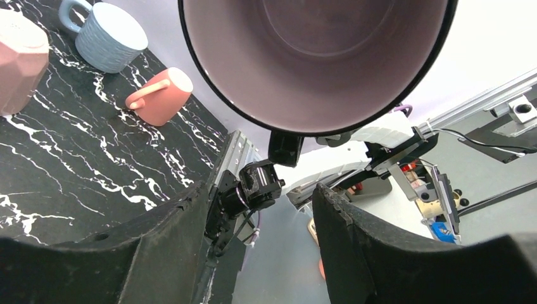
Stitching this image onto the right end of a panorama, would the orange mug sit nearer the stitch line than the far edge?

Yes.

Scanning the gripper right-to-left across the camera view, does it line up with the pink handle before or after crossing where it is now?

After.

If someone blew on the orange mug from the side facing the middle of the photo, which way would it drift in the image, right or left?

Left.

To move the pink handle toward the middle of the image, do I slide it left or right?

Right.

